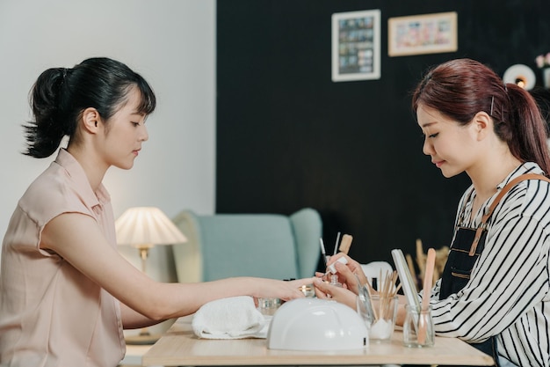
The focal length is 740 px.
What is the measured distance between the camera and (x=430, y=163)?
5000 mm

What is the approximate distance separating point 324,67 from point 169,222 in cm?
174

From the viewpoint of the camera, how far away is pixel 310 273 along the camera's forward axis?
185 inches

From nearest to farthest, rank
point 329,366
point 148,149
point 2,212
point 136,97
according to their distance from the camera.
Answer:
1. point 329,366
2. point 136,97
3. point 2,212
4. point 148,149

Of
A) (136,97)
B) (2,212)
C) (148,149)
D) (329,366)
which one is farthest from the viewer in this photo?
(148,149)

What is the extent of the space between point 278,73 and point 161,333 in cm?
209

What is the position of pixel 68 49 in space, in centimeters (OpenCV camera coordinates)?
(-102, -66, 363)

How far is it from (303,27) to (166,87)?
1.16 m

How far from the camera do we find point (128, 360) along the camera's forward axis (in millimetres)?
3682

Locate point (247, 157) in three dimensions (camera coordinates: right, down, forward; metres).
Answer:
(-0.21, -0.20, 5.46)

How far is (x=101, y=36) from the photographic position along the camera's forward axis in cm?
403

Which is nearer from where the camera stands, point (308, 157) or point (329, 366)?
point (329, 366)

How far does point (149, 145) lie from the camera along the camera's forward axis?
4594 mm

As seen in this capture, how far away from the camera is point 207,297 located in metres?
1.73

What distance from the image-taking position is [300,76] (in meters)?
5.34

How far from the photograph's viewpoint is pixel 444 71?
1.91 m

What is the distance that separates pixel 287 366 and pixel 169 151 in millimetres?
3533

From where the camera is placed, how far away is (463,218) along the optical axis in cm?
205

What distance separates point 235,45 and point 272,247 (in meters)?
1.67

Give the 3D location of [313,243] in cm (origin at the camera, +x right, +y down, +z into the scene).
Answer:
(25, 39, 475)

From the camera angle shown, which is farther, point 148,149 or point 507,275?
point 148,149

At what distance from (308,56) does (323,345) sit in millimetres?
4095

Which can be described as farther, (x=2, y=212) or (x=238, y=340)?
(x=2, y=212)
